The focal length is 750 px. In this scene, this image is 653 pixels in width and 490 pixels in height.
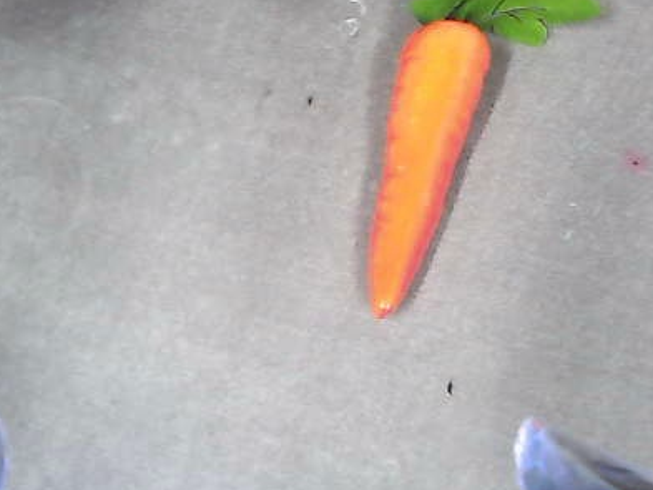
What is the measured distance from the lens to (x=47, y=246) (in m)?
0.399

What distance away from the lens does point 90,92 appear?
0.427 metres

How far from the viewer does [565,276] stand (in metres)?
0.348

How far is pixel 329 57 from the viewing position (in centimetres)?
40.7

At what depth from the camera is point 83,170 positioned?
411 mm

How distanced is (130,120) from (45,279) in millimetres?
100

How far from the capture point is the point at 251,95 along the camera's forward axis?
40.8 centimetres

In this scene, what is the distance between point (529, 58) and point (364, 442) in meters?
0.204

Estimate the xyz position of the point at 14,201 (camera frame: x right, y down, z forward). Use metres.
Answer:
(-0.175, -0.025, 0.412)

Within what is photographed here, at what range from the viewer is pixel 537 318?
344 millimetres

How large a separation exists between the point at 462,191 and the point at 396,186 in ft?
0.131

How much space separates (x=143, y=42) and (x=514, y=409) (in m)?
0.283

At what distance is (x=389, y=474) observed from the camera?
0.332m

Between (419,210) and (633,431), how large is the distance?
130 mm

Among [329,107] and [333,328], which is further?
[329,107]

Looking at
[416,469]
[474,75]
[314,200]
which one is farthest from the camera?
[314,200]

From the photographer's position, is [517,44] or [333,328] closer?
[333,328]

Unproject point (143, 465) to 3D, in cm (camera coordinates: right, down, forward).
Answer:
(-8.8, 10.7, 35.1)

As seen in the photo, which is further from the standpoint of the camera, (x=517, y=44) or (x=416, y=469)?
(x=517, y=44)

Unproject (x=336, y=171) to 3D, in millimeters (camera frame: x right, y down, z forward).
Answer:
(5, -37, 385)

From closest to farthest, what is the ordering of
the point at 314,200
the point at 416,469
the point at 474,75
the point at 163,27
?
1. the point at 416,469
2. the point at 474,75
3. the point at 314,200
4. the point at 163,27

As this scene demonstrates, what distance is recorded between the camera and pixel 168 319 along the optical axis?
1.226 ft

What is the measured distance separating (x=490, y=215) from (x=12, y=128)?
273 mm
